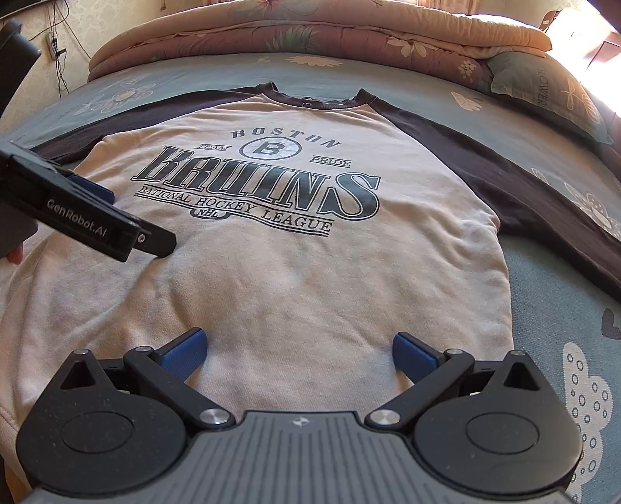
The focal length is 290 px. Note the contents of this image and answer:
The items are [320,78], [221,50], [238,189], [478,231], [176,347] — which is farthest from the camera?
[221,50]

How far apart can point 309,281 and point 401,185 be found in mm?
128

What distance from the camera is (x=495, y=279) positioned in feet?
0.532

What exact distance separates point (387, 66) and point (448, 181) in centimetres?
64.3

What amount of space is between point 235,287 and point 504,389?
143 mm

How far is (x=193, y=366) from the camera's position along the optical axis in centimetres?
12.0

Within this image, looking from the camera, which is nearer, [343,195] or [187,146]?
[343,195]

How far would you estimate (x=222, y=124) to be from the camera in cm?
32.6

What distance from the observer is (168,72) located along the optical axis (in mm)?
597

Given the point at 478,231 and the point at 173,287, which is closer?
the point at 173,287

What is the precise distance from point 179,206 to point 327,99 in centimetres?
31.0

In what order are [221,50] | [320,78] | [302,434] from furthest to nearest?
[221,50], [320,78], [302,434]

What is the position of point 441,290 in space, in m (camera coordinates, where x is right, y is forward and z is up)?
(0.089, 0.167, -0.015)

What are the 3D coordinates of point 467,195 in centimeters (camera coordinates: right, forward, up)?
(15.0, 22.4, 6.4)

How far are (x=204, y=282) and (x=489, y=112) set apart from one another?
0.636 m

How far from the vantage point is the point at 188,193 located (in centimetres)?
22.4

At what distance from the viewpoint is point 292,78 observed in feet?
1.572

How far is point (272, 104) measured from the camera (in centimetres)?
36.2

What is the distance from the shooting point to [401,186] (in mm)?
231

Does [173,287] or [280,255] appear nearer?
[173,287]

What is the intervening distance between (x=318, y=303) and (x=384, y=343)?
0.043 m

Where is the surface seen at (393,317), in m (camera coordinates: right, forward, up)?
(0.052, 0.156, -0.029)

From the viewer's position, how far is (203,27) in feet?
2.379
